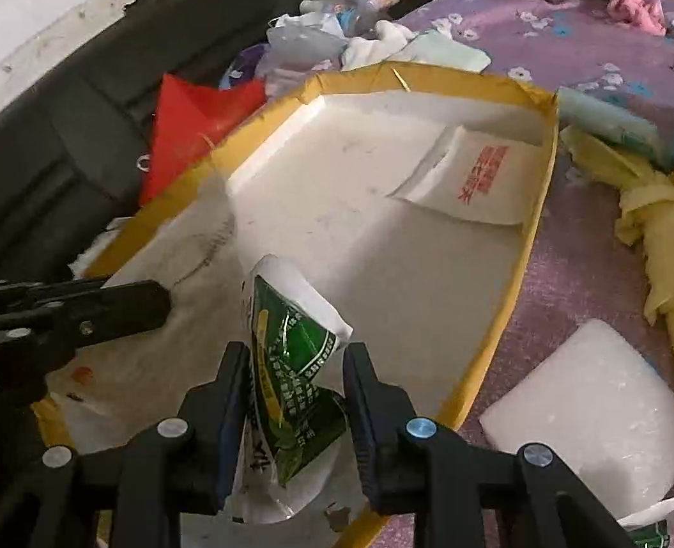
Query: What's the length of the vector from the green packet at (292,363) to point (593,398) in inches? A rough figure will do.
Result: 5 inches
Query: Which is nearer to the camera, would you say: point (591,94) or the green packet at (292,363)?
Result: the green packet at (292,363)
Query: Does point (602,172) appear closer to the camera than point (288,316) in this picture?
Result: no
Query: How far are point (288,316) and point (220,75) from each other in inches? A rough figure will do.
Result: 46 inches
